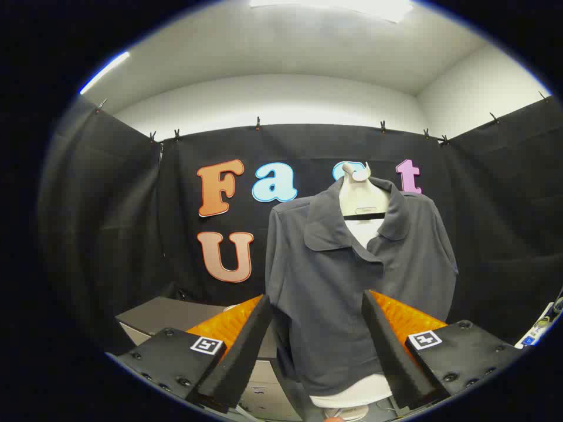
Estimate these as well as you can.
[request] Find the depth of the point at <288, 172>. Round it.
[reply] 105 centimeters
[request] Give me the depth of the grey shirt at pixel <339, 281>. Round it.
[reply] 35 centimeters
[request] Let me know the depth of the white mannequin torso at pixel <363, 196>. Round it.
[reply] 40 centimeters
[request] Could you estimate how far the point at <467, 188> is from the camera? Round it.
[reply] 83 centimeters
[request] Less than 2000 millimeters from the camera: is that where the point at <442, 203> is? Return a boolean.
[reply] True
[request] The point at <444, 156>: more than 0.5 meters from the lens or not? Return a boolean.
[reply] True
